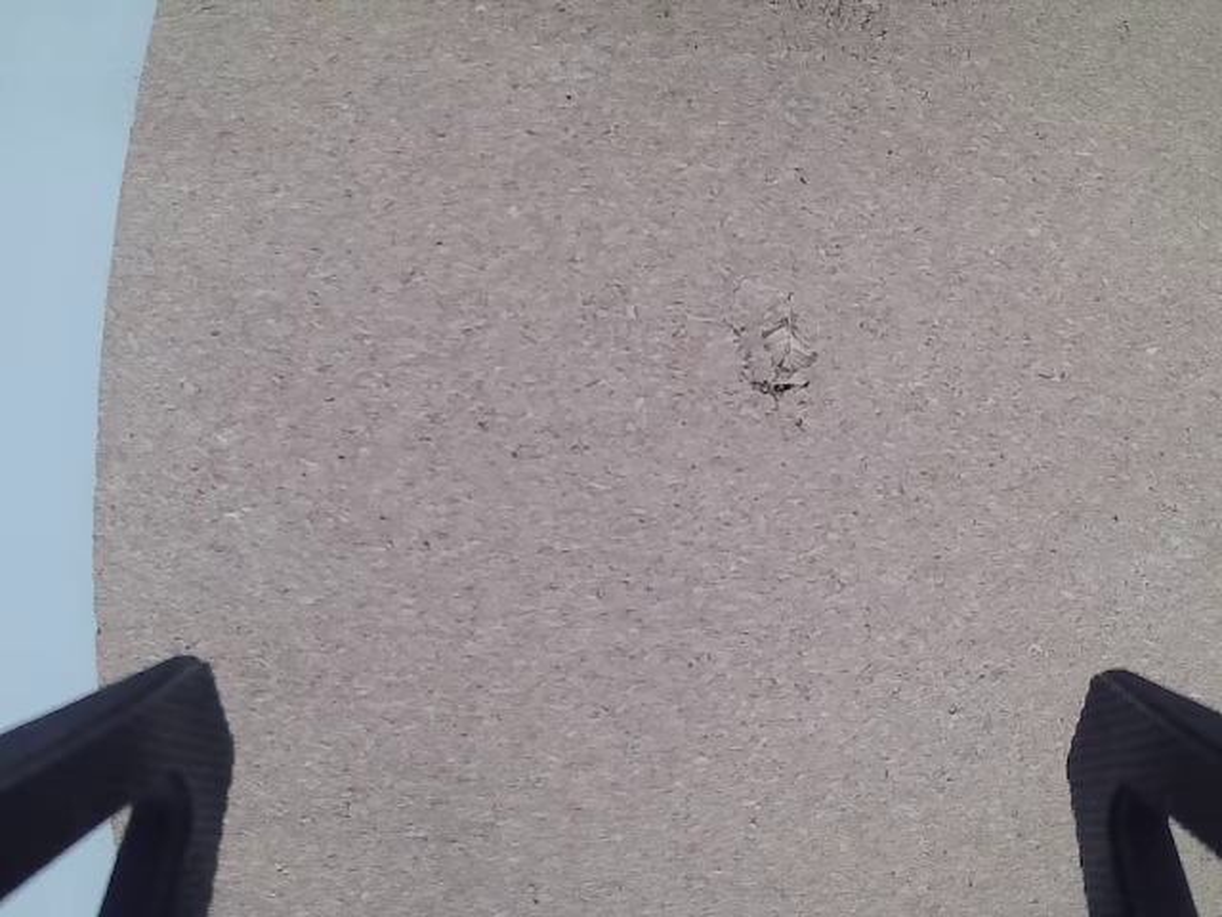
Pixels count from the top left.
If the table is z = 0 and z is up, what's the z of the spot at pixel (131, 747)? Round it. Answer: Its height is 10 cm.
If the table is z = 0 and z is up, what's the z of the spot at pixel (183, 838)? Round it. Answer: Its height is 9 cm.
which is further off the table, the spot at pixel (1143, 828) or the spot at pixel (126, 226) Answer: It's the spot at pixel (1143, 828).
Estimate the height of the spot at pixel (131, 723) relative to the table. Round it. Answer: It's 10 cm up.
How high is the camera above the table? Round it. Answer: It's 17 cm up.
